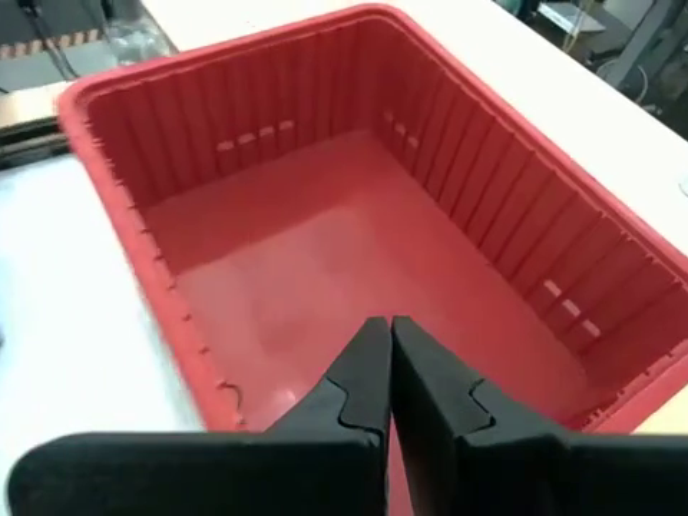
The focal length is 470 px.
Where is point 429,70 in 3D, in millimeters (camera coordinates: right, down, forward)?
(110, -242, 600)

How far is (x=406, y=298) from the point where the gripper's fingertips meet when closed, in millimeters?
503

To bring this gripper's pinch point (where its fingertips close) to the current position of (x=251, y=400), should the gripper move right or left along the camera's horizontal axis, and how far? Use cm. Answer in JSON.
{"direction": "left", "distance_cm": 11.2}

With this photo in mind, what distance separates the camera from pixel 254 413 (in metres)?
0.51

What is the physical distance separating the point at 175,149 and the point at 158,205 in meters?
0.09

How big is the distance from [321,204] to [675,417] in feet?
1.75

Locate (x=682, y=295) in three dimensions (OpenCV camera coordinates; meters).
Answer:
(0.308, 0.034, 0.420)

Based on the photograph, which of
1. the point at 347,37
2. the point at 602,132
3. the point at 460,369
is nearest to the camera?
the point at 460,369

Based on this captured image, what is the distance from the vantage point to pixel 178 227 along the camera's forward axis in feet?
2.05

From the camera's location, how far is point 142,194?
2.003 ft

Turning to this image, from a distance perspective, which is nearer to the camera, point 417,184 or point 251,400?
point 251,400

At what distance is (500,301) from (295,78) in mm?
404

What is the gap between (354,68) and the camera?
672 millimetres

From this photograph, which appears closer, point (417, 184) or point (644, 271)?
point (644, 271)

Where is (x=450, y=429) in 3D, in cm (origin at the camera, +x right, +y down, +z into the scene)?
(1.4, 2.3, 6.1)

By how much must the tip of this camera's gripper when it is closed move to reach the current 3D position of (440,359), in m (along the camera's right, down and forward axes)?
(0.007, -0.001, -0.027)

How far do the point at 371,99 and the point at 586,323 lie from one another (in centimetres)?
44.1

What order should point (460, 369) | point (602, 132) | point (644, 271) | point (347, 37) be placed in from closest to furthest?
point (460, 369)
point (644, 271)
point (347, 37)
point (602, 132)

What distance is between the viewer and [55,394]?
0.52m

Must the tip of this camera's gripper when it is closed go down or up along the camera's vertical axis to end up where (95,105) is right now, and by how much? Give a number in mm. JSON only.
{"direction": "up", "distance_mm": 180}

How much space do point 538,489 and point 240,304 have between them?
55.6 centimetres

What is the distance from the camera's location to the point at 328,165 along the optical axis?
725 millimetres

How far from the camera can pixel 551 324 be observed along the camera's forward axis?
0.58 m

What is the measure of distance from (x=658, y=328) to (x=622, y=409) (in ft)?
0.50

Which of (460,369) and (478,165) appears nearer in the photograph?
(460,369)

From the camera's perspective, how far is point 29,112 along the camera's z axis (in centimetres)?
72.3

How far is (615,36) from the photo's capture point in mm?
2542
